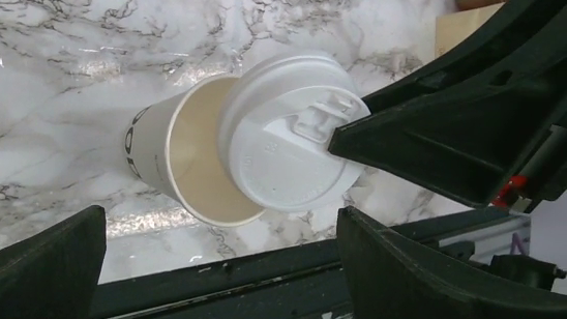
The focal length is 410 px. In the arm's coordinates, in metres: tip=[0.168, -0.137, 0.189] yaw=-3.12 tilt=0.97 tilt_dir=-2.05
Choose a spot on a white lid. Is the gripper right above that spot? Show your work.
White lid: pixel (285, 108)
Where the gripper would land: (90, 178)
Offset right in the image ≈ 0.049 m
Offset up in the image ≈ 0.043 m
Image right, in the arm's axes = (cos(yaw), sin(yaw)) = (cos(-3.12), sin(-3.12)) = (-1.000, -0.022)
Image up, in the arm's axes = (-sin(yaw), cos(yaw)) = (0.022, -1.000)
Move = offset right × image right + offset up × image up = 0.049 × (-1.000, -0.022) + 0.043 × (0.022, -1.000) = (-0.048, -0.044) m
Goal = tip + move = (0.168, -0.137) + (-0.048, -0.044) = (0.120, -0.181) m
Length of the move = √((-0.048)² + (-0.044)²) = 0.065 m
Lined up (within 0.02 m)? 0.065 ≥ 0.02, so no
